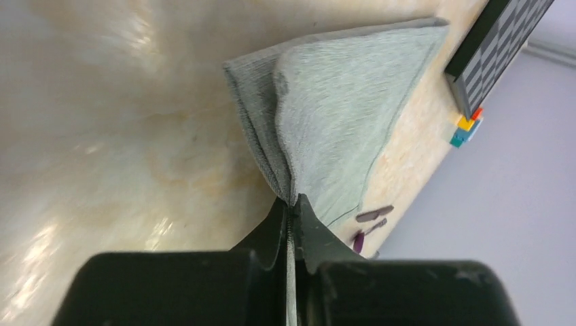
The estimated depth of point (551, 161) from the camera is 739 millimeters.
The estimated depth of point (284, 221) from the camera is 105 millimeters.
The estimated depth of point (219, 223) from the camera is 207 millimeters.
The estimated depth of point (397, 229) from the camera is 911 millimeters.
The estimated depth of point (243, 100) from the camera is 132 millimeters.
